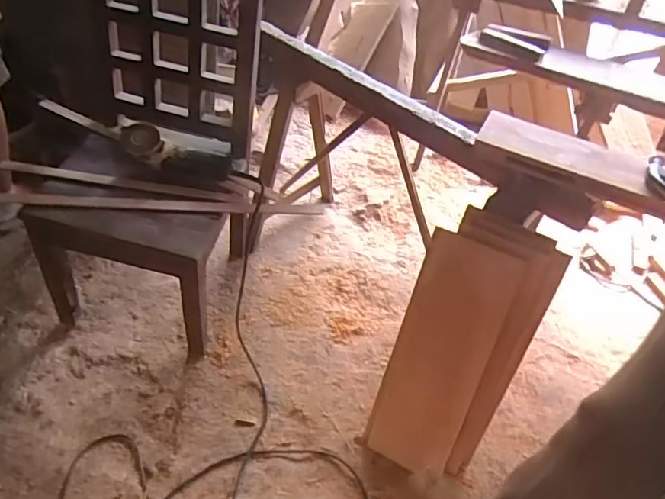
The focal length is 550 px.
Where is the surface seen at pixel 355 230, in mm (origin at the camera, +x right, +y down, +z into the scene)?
(87, -73, 2045)

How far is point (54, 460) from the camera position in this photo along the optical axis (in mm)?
1340

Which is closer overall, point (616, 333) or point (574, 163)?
point (574, 163)

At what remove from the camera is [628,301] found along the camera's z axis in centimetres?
183.4

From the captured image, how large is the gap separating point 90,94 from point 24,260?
1.853 ft

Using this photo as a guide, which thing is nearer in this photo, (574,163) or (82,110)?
(574,163)

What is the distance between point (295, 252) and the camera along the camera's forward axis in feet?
6.283

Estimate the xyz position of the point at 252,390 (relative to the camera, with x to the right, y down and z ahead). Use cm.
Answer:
(-22.2, 39.1, 152.2)

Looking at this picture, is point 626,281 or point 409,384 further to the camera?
point 626,281

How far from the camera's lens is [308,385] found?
61.52 inches

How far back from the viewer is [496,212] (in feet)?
4.196

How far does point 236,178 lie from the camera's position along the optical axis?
1432 millimetres

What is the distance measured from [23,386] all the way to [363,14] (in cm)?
202.1

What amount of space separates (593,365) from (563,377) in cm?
11.4

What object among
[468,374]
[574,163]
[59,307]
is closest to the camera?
[574,163]

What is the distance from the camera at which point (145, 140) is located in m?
1.344

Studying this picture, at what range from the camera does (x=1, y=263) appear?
67.19 inches

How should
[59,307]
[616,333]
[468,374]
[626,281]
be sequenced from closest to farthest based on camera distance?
[468,374]
[59,307]
[616,333]
[626,281]

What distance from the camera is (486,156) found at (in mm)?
1271

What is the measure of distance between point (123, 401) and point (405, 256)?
3.387 feet

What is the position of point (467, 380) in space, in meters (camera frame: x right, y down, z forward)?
(0.320, 0.311, 1.302)

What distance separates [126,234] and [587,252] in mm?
1615

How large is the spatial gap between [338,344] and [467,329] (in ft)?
1.687
